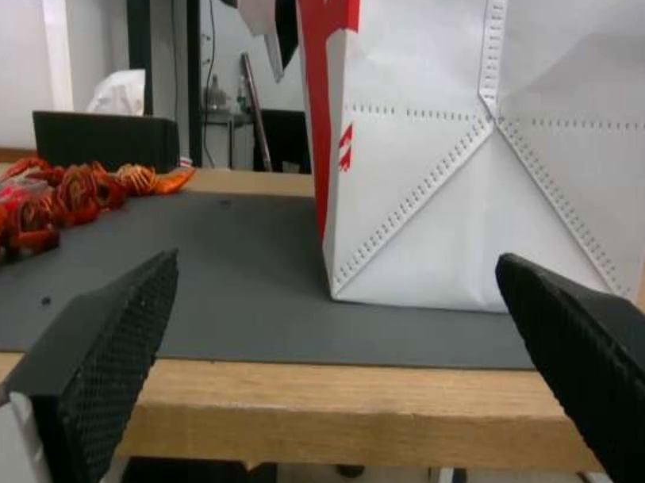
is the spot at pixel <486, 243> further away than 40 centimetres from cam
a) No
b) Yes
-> a
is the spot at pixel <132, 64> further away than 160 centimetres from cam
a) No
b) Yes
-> a
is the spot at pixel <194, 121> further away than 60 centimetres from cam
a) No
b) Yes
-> b
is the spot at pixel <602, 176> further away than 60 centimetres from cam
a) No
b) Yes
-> a
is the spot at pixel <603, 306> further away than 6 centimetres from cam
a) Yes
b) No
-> a
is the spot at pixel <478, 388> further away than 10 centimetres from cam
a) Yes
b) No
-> a
